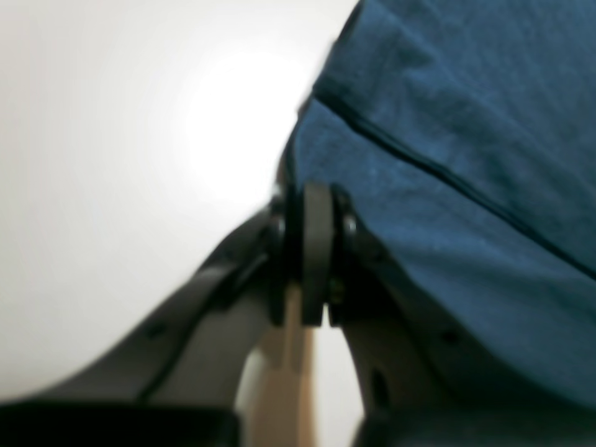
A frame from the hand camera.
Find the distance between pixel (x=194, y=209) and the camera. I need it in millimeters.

139 mm

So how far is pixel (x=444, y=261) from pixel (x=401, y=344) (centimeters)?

10.9 cm

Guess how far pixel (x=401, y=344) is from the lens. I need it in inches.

2.6 in

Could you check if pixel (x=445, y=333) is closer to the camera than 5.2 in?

yes

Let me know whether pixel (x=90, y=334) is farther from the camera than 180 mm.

no

